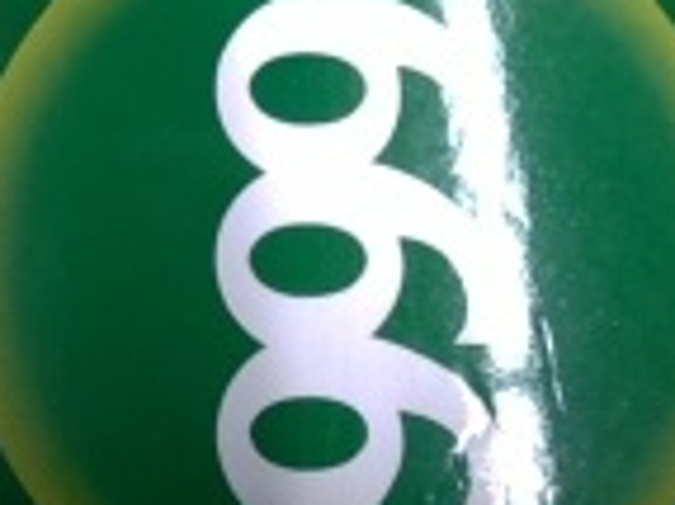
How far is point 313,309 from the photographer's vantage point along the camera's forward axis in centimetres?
6.2

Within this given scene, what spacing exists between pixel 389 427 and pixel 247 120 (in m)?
0.020

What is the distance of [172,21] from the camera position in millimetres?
62

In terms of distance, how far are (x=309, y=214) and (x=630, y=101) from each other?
0.021 m

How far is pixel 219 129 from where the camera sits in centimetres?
6.2

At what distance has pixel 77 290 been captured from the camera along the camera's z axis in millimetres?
61

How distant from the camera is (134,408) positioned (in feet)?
0.200

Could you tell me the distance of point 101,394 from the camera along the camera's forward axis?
6.1cm

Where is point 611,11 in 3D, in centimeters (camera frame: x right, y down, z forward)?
(1.7, -1.5, 6.6)

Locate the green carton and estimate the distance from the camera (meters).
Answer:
(337, 276), 0.062 meters

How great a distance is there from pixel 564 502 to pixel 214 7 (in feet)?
0.122

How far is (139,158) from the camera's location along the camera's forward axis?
0.061 meters

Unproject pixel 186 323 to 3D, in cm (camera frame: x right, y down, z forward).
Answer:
(-0.9, 0.4, 6.1)

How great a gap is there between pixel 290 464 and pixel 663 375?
2.4 centimetres

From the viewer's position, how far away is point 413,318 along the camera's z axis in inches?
2.46
